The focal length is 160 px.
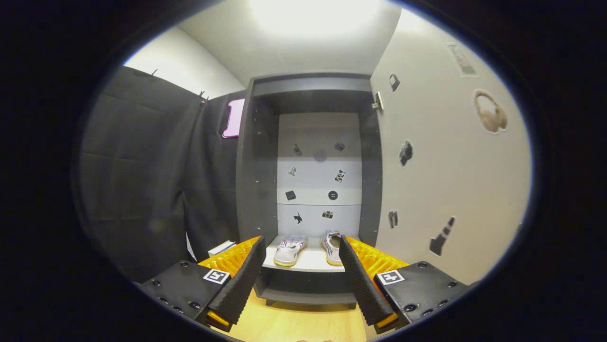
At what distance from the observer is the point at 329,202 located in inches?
23.53

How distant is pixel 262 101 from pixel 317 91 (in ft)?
0.575

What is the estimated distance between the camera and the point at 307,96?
42.6cm

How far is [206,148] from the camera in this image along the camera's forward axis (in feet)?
2.530

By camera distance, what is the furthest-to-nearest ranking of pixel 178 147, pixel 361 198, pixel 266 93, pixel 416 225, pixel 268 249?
pixel 178 147, pixel 361 198, pixel 268 249, pixel 266 93, pixel 416 225

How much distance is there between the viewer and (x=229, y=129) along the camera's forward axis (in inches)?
29.62

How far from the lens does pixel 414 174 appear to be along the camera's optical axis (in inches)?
8.29

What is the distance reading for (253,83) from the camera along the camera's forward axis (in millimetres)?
363

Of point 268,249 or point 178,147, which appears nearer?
point 268,249

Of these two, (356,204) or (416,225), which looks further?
(356,204)

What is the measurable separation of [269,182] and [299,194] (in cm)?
14.2

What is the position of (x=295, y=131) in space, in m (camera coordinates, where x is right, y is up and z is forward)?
(-0.052, 0.221, 0.627)

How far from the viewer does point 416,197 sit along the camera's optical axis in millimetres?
204

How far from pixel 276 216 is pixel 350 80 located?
0.612 metres

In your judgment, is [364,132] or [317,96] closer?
[317,96]

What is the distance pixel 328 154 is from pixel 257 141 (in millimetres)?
300

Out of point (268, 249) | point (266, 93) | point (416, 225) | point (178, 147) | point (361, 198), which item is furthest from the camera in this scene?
point (178, 147)

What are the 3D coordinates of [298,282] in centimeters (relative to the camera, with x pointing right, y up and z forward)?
(-3.7, -47.1, 47.1)

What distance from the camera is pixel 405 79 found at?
7.03 inches

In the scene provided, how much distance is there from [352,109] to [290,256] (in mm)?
617

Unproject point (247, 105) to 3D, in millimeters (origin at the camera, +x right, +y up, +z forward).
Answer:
(-155, 212, 339)

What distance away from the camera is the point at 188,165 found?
29.84 inches

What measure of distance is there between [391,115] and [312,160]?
0.390 m
